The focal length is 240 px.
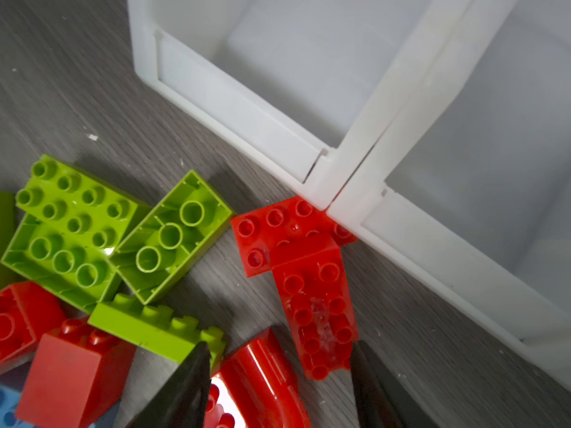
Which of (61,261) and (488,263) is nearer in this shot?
(488,263)

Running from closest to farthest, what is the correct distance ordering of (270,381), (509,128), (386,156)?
(386,156) < (270,381) < (509,128)

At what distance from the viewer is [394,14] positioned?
0.153 m

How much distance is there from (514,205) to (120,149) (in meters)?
0.243

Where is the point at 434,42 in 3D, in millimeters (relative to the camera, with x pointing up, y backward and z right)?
(47, -71, 44)

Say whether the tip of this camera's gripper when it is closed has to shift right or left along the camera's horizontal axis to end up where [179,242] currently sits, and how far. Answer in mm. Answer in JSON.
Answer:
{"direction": "left", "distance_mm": 53}

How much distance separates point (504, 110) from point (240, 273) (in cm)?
18.5

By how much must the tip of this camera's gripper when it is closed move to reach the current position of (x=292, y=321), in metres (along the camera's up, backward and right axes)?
(0.004, -0.018, 0.005)

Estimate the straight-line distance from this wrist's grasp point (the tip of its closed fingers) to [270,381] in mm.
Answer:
46

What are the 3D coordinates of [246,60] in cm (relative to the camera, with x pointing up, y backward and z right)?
(9.2, -15.4, -2.5)

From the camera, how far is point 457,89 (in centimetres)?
7.1

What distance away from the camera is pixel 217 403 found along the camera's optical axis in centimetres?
12.1

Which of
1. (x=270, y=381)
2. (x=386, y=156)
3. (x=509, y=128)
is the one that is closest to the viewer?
(x=386, y=156)

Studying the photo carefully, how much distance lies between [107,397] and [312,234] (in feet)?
0.445

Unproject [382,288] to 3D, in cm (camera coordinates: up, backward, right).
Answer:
(-4.2, -14.2, 5.8)

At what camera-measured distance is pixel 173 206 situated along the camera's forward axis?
0.436 feet

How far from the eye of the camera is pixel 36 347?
12.9cm

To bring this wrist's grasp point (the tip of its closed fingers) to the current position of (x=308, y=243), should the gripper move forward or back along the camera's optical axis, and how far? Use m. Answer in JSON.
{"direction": "forward", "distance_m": 0.024}

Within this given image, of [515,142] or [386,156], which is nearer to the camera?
[386,156]

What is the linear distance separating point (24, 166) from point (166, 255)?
4.70 inches

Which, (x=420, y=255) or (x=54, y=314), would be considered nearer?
(x=420, y=255)

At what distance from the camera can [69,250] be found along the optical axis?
13.6cm

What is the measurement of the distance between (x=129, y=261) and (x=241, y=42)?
0.463 feet

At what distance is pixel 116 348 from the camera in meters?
0.123

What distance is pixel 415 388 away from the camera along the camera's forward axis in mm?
137

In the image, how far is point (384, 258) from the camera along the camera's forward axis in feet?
0.472

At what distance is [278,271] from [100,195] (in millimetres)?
105
